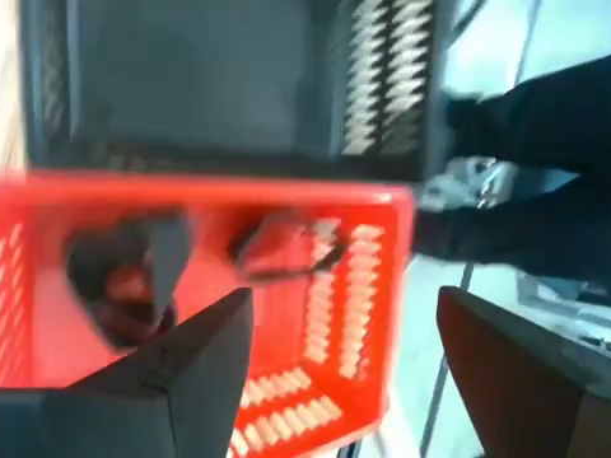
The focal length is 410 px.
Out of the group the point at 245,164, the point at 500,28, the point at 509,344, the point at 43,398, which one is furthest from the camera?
the point at 500,28

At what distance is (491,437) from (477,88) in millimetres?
1704

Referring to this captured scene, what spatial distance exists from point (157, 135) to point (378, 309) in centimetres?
12.3

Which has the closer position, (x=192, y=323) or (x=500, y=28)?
(x=192, y=323)

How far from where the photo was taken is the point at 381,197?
16.9 cm

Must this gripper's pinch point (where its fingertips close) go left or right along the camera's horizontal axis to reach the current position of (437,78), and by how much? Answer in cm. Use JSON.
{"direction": "right", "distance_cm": 4.7}

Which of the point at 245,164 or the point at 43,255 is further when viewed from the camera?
the point at 245,164

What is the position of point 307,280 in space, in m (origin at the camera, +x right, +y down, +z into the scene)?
(0.001, 0.027, 0.220)

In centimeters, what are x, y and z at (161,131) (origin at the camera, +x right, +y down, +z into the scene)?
(-5.9, -3.9, 16.8)

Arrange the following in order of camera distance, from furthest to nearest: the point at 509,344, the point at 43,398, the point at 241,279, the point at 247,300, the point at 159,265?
the point at 241,279
the point at 159,265
the point at 247,300
the point at 509,344
the point at 43,398

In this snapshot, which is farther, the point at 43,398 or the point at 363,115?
the point at 363,115

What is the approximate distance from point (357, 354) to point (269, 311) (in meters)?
0.049

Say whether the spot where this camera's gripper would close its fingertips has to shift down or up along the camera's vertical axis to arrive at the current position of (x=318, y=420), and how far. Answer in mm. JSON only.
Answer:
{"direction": "down", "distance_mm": 68}

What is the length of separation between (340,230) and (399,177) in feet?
0.124

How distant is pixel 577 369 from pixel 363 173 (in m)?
0.152

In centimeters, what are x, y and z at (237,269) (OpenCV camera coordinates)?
(-3.2, 1.9, 19.6)

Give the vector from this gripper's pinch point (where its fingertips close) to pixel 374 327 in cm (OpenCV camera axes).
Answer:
(2.1, 2.6, 8.4)

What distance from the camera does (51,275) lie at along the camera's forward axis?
0.499ft

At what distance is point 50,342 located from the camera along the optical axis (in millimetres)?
155

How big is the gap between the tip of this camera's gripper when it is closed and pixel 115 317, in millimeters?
90

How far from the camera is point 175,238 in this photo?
0.134 m

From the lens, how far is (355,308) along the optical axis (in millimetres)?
200

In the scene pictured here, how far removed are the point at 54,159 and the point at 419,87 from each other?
150mm

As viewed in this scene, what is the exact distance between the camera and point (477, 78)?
5.073ft

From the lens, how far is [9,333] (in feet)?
0.395

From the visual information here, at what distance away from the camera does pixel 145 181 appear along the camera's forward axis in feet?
0.374

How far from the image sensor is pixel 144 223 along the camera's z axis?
0.419 feet
